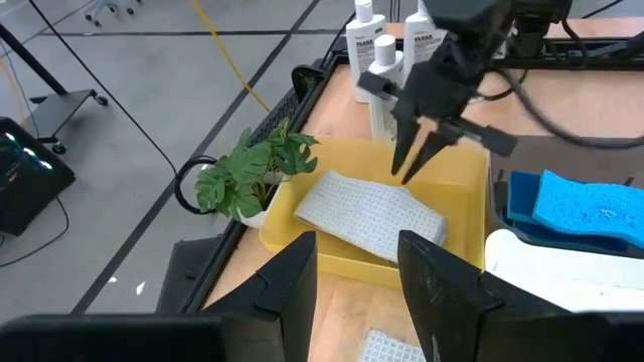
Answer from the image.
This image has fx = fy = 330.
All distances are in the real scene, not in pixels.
The vector from the point at x=100, y=226 to the point at x=367, y=16 has a length of 1.86 m.
The point at x=71, y=126 appears at a camera distance of 2.47 m.
distance from the point at x=158, y=231 to the point at x=510, y=207 is roughly 1.67 m
A string stretched from the point at x=71, y=126 to the point at x=184, y=39 would measure 1.25 m.
Between the point at x=184, y=39 and the point at x=596, y=292, the one that lies farther from the camera is the point at x=184, y=39.
